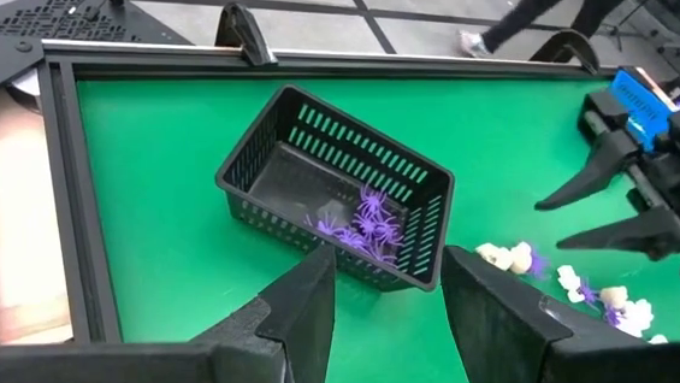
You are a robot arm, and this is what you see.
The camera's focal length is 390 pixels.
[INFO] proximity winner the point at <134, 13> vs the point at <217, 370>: The point at <217, 370>.
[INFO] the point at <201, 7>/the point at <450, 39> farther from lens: The point at <450, 39>.
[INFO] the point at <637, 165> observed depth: 31.2 cm.
